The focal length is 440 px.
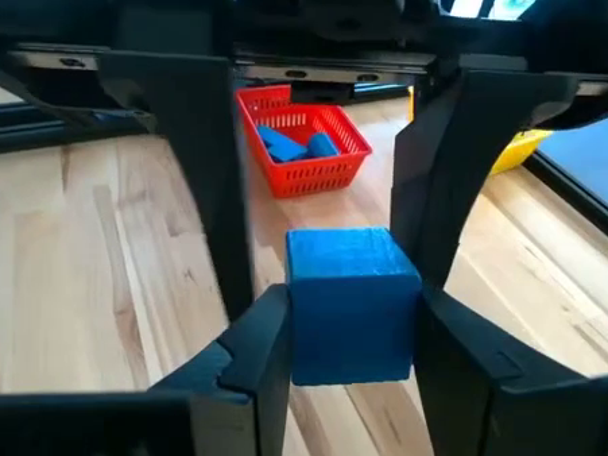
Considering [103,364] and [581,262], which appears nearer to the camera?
[103,364]

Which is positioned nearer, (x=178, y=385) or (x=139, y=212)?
(x=178, y=385)

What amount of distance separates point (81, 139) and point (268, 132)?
0.217m

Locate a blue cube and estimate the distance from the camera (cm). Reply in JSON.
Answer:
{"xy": [348, 304], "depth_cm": 10.1}

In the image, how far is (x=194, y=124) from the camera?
111 mm

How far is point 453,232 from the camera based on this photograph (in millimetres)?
127

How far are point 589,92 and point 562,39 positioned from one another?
0.019 m

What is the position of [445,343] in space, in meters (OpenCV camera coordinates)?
(0.026, 0.021, 0.079)

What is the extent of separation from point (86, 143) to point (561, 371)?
1.777 feet

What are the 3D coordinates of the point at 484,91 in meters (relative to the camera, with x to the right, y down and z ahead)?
(0.048, -0.036, 0.115)

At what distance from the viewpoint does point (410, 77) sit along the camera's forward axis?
0.412ft

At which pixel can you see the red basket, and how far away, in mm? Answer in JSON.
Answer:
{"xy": [305, 166], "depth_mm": 449}

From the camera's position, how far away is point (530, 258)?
450mm

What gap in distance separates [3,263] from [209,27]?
0.365 metres

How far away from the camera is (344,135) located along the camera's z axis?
503 millimetres

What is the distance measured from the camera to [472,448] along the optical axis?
0.069 meters

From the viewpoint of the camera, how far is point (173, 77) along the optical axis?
10.7cm

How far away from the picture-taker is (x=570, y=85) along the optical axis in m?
0.120

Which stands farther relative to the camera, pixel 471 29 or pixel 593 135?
pixel 593 135
